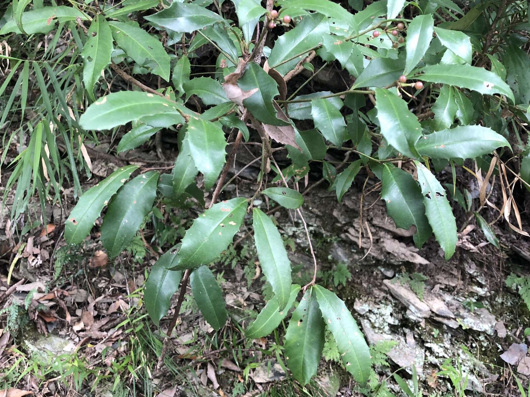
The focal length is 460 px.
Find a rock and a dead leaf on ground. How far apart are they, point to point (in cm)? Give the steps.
Rock: at (400, 349), depth ≈ 74.5 cm
Dead leaf on ground: at (7, 395), depth ≈ 68.9 cm
Difference across the image ≈ 60.8 cm
Depth difference = 74.5 − 68.9 = 5.6 cm
Total distance = √(difference across the image² + depth difference²) = √(60.8² + 5.6²) = 61.1 cm
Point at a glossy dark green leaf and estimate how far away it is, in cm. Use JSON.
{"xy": [345, 334], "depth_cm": 46.9}
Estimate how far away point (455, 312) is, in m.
0.788
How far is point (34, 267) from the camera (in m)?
0.823
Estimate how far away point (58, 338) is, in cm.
76.0
